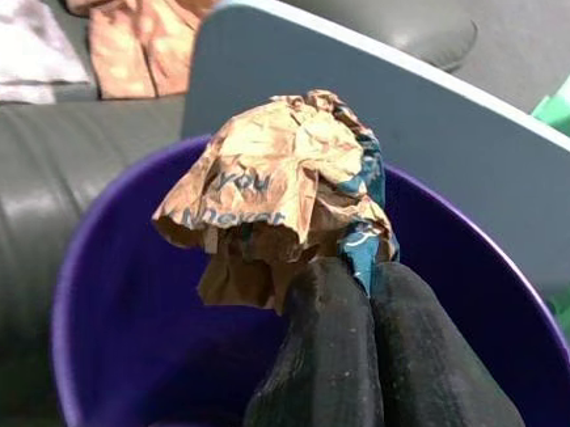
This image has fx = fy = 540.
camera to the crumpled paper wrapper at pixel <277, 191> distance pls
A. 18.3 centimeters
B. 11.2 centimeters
B. 11.2 centimeters
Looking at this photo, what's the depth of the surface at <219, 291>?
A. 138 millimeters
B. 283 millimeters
A. 138 millimeters
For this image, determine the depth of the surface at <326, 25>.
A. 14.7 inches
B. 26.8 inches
A. 14.7 inches
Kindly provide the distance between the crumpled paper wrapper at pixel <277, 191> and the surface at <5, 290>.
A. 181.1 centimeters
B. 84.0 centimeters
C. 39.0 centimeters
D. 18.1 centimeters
C. 39.0 centimeters
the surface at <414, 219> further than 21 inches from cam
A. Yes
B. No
B. No
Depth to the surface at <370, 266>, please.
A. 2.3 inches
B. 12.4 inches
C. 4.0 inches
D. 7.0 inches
C. 4.0 inches
